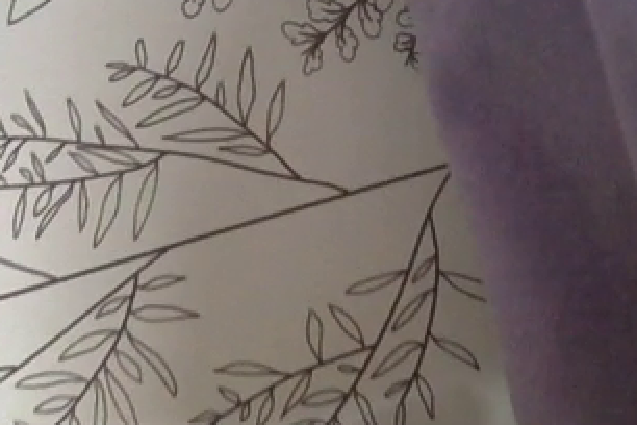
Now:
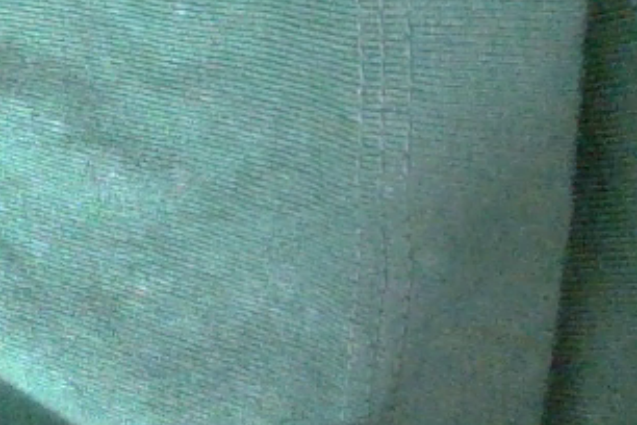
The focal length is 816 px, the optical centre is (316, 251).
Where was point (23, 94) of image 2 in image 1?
out of view
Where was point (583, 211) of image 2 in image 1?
out of view
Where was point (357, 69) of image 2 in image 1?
out of view
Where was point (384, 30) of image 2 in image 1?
out of view
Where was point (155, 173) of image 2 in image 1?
out of view
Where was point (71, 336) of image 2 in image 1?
out of view
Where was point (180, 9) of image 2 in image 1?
out of view
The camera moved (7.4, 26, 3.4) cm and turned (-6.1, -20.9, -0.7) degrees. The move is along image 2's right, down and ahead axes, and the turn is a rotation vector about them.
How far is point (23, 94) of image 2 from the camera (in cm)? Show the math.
In image 1: out of view, so can't triangulate
Estimated depth: about 10.9 cm
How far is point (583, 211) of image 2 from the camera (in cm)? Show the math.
In image 1: out of view, so can't triangulate
Estimated depth: about 8.4 cm
